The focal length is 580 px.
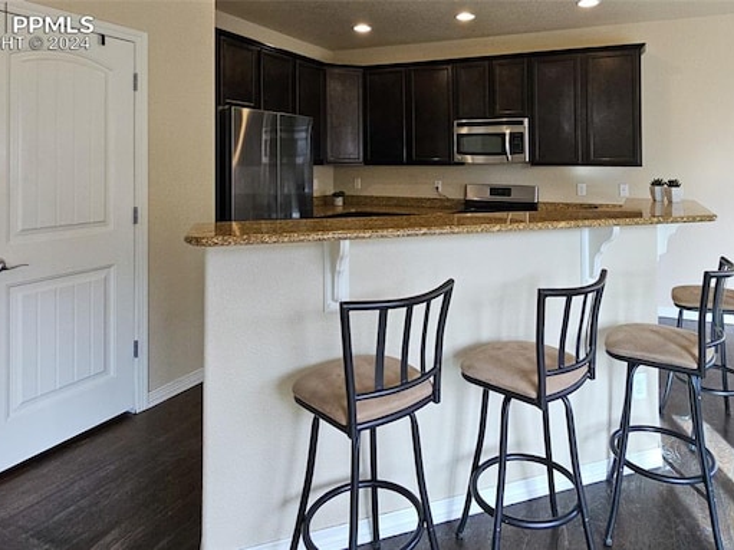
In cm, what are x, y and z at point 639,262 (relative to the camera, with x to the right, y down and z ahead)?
(120, -6, 254)

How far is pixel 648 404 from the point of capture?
2.57 m

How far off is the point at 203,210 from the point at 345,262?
197cm

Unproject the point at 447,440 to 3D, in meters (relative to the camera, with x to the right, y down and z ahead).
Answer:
(0.31, 0.64, 2.25)

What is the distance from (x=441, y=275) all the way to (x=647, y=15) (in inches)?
166

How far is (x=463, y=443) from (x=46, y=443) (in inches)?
77.9

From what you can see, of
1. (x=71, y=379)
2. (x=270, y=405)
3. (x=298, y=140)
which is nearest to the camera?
(x=270, y=405)

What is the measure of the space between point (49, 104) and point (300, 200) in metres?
2.06

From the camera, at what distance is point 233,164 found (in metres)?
3.98

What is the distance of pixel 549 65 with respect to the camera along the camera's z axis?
520 cm

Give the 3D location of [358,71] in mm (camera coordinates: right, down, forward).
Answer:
(-85, -2062, 5896)

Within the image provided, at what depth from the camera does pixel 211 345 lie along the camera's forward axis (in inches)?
72.8

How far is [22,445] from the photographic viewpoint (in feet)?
8.77

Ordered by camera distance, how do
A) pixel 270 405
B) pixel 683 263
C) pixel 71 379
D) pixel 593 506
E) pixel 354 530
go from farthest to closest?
pixel 683 263, pixel 71 379, pixel 593 506, pixel 270 405, pixel 354 530

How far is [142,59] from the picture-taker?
315 centimetres

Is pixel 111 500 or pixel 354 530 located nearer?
pixel 354 530

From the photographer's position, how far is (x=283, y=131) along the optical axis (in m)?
4.29

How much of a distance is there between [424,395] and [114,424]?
82.5 inches

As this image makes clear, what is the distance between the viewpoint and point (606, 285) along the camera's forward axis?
2.49 metres

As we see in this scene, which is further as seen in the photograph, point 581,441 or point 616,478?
point 581,441

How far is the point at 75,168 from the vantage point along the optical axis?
2844 mm

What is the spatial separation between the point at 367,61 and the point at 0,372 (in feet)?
16.3

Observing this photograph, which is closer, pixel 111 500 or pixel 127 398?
pixel 111 500
